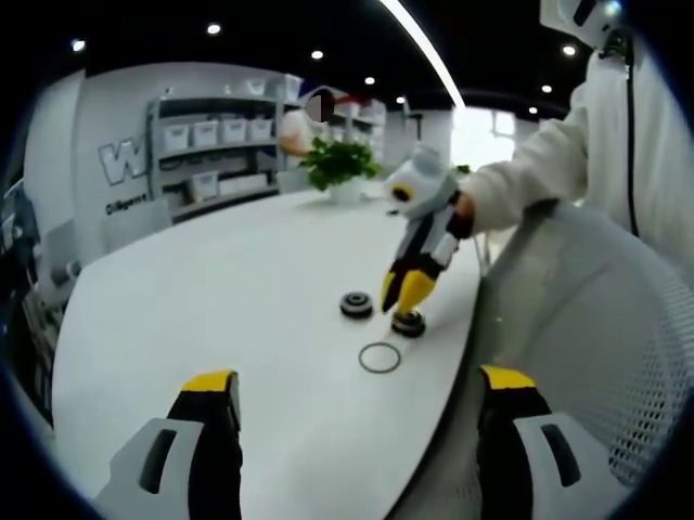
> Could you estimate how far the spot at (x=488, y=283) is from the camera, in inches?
14 in
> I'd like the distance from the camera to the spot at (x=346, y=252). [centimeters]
49 cm
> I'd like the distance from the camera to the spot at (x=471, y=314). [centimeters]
29 cm
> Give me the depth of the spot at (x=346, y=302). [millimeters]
296 mm
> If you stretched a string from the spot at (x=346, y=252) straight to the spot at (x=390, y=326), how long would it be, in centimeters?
25 cm
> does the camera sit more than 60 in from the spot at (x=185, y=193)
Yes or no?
Yes
